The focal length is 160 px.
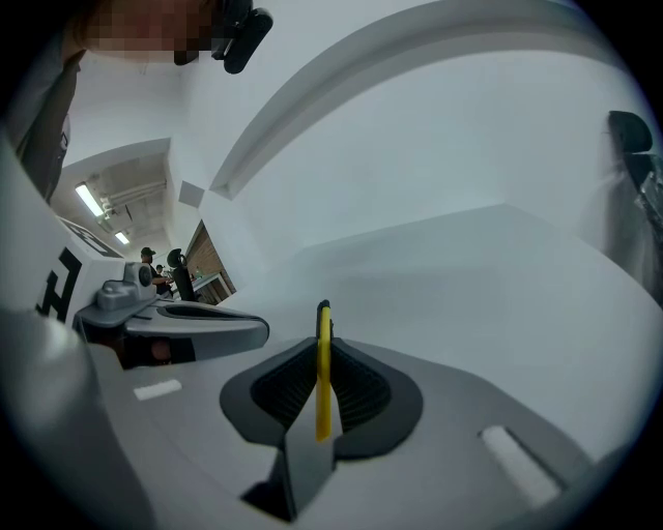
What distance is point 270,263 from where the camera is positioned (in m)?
1.26

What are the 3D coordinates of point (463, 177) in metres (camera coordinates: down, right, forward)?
(-0.305, 0.473, 0.417)

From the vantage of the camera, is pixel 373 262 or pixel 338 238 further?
pixel 338 238

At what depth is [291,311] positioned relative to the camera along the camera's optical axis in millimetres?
326

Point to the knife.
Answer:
(324, 366)

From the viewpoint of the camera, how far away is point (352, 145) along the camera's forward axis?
561 mm

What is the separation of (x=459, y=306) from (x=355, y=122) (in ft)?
2.36

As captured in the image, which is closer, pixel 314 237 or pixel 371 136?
pixel 371 136

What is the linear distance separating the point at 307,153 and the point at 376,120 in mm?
359

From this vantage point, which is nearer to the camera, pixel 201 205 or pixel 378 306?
pixel 378 306

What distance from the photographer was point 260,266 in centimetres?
134.8

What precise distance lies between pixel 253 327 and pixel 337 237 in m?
0.73

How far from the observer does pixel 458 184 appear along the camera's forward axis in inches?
17.25

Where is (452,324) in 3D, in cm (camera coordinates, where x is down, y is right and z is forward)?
(7.3, 14.3, 15.1)

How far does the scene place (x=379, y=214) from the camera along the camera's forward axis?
0.65 metres

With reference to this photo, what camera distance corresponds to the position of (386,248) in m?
0.44

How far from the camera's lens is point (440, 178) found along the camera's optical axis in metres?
0.46

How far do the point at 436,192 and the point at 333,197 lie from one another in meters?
0.45
